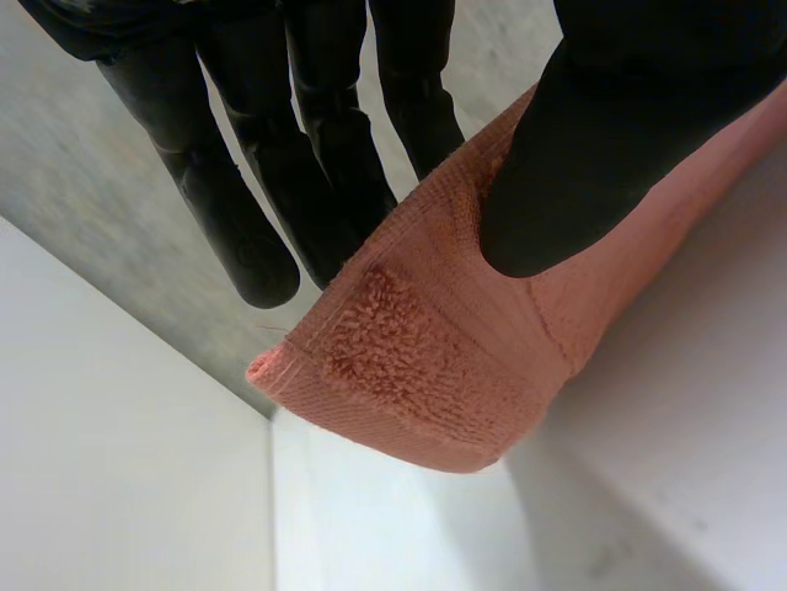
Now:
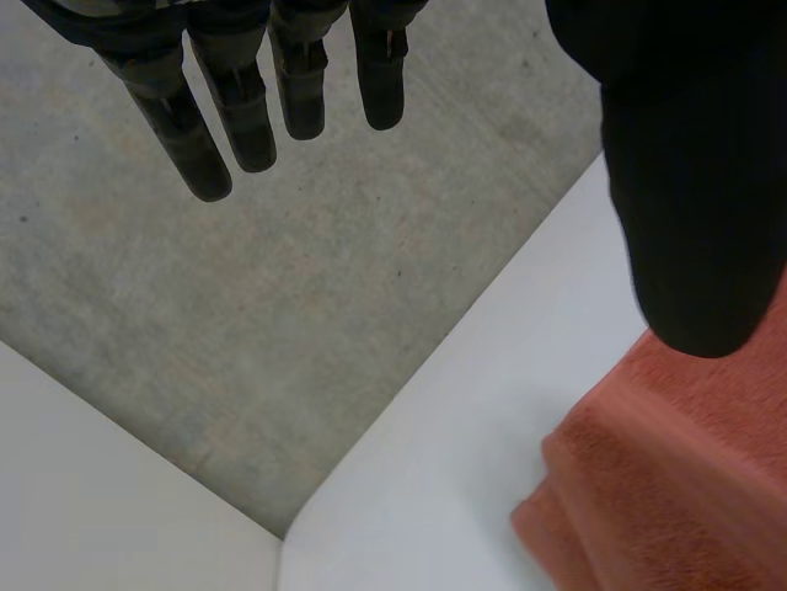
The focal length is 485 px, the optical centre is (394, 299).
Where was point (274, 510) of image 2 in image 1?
[260, 396]
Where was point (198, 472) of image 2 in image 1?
[203, 365]
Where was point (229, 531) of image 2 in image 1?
[232, 408]
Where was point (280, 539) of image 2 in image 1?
[268, 419]
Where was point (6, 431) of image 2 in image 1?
[72, 322]
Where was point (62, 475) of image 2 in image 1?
[116, 357]
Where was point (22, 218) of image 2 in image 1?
[61, 146]
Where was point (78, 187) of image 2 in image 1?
[110, 124]
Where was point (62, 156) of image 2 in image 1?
[96, 95]
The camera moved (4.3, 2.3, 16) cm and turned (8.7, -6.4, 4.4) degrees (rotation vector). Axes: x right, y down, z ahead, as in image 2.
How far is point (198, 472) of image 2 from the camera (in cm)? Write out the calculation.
Same point in image 1: (203, 365)
Lens distortion: small
With the camera's turn undone = (203, 365) rotated by (-8.7, 6.4, -4.4) degrees = (266, 451)
Disparity in x = 266 − 198 = 68 px
Pixels from centre = 266 − 394 = -128 px
Depth = (focal length × move right − pixels from centre × move ahead) / disparity = (485 × 4.3 − (-128) × 16) / 68 = (2085.5 − (-2048)) / 68 = 4133.5 / 68 = 60.8 cm
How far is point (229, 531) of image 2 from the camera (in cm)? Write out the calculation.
Same point in image 1: (232, 408)
Lens distortion: small
With the camera's turn undone = (232, 408) rotated by (-8.7, 6.4, -4.4) degrees = (296, 495)
Disparity in x = 296 − 229 = 67 px
Pixels from centre = 296 − 394 = -98 px
Depth = (focal length × move right − pixels from centre × move ahead) / disparity = (485 × 4.3 − (-98) × 16) / 67 = (2085.5 − (-1568)) / 67 = 3653.5 / 67 = 54.5 cm
